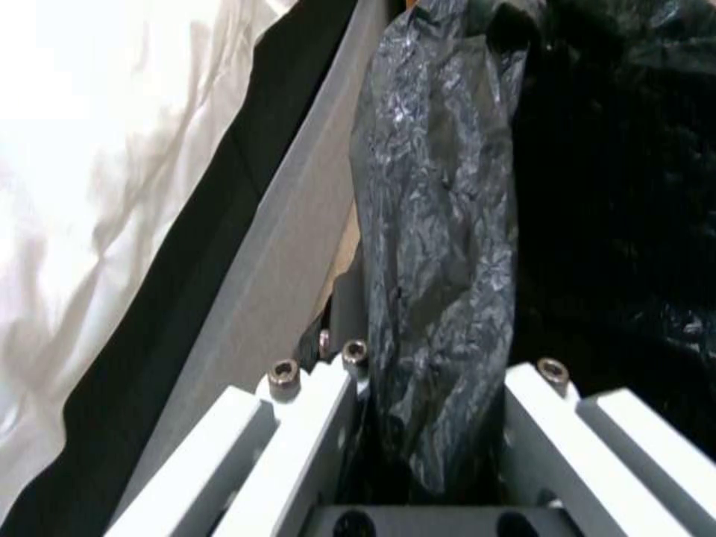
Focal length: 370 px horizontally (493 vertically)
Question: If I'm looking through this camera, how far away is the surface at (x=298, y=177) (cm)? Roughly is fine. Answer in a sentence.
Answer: The z-distance from the camera to the surface at (x=298, y=177) is 58 cm.

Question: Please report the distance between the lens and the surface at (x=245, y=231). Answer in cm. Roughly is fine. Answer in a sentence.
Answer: The estimated depth of the surface at (x=245, y=231) from the camera is 51 cm.

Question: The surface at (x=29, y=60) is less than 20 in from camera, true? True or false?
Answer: true

